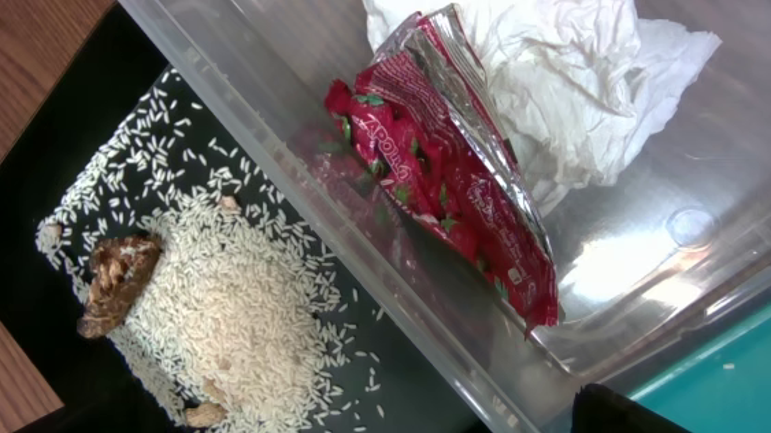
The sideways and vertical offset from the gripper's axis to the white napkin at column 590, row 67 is 9 centimeters to the right and 6 centimeters up.
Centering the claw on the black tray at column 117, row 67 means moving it 13 centimeters to the left and 5 centimeters up.
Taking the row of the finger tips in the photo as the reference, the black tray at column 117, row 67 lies above it.
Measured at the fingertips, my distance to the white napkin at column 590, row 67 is 15 centimeters.
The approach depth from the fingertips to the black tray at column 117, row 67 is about 17 centimeters.
